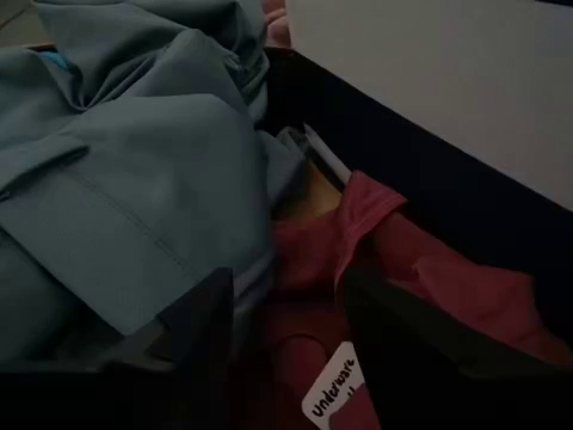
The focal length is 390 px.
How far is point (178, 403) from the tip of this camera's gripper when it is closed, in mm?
58

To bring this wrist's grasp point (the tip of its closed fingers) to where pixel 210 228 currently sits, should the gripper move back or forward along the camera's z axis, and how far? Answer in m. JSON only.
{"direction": "forward", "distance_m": 0.061}

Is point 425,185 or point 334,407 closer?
point 334,407

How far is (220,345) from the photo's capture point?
83 mm

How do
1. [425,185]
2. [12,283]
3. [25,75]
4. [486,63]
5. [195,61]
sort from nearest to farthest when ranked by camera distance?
[12,283], [486,63], [425,185], [195,61], [25,75]

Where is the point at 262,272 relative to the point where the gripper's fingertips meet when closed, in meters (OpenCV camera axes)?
(-0.013, 0.008, 0.073)

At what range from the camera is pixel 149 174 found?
0.169 m

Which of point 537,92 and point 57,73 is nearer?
point 537,92

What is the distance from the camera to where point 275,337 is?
20.2cm

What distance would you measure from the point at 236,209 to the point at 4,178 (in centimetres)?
9.8

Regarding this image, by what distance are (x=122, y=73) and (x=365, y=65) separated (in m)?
0.201

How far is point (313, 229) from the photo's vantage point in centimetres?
22.7

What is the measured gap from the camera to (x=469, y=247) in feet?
0.647

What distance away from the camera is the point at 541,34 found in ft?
0.427

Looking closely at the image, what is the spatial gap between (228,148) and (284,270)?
0.078 meters

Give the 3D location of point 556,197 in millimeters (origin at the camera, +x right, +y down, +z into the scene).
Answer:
(96, -6, 147)

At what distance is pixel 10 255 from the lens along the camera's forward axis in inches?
5.20

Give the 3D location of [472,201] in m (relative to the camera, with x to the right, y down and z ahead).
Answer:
(0.084, -0.006, 0.185)

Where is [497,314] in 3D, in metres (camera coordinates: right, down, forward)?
(0.076, 0.036, 0.148)

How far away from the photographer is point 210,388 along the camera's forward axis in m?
0.077

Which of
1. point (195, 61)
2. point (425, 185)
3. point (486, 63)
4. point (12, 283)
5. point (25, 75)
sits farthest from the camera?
point (25, 75)

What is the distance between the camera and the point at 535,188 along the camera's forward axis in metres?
0.153

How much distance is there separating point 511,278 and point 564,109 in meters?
0.063

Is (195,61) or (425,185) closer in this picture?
(425,185)

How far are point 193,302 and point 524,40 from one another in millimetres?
135

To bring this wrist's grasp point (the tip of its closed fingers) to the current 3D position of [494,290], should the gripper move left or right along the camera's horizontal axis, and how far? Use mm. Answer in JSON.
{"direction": "right", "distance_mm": 77}

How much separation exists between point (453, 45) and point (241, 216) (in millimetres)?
114
